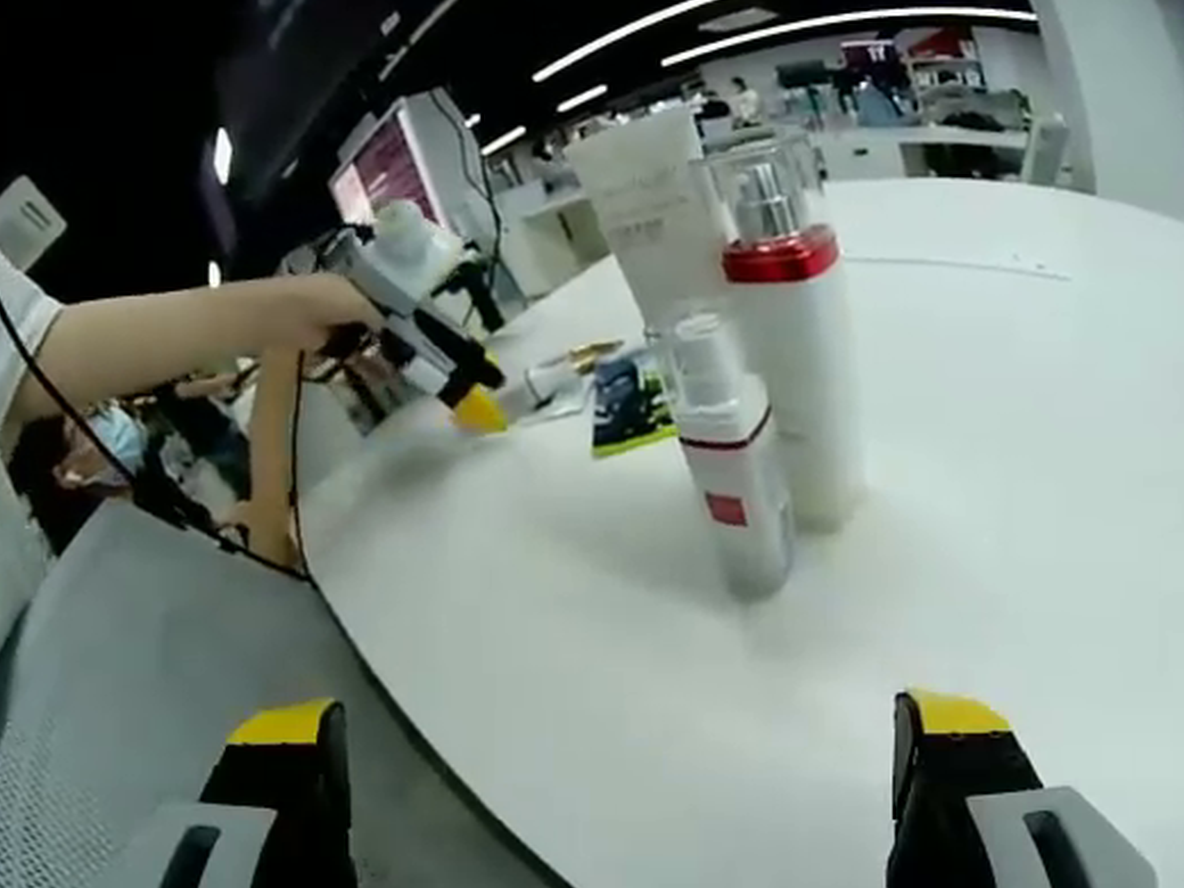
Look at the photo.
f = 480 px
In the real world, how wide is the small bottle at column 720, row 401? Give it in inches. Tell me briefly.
Maybe 1.2 inches.

